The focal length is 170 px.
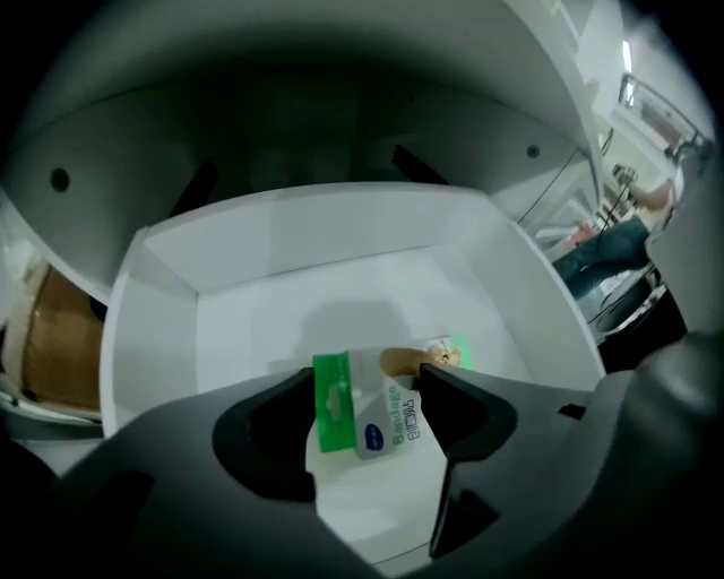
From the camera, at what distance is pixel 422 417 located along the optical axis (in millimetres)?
97

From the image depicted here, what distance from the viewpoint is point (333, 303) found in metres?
0.13

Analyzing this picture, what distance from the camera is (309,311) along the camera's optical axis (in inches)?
4.90

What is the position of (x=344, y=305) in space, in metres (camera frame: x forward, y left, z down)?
(0.132, 0.015, 0.014)

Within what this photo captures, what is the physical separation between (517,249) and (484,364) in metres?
0.12

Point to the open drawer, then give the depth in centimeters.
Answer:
(339, 233), 14.2 centimeters

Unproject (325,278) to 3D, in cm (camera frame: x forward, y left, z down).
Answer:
(14.2, 3.2, -0.7)

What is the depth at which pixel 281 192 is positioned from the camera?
10.0 centimetres

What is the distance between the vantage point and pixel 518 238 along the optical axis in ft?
0.43

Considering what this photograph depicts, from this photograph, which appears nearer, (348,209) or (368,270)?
(348,209)

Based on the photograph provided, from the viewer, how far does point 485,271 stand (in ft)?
0.57

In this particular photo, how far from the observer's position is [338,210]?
12.2 centimetres

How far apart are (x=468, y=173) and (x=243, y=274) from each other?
0.952 ft

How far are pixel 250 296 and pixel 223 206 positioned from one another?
69 millimetres

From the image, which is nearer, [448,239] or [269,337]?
[269,337]

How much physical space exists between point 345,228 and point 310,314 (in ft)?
0.25

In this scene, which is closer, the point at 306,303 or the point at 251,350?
the point at 251,350

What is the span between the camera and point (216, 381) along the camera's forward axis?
8.5 cm
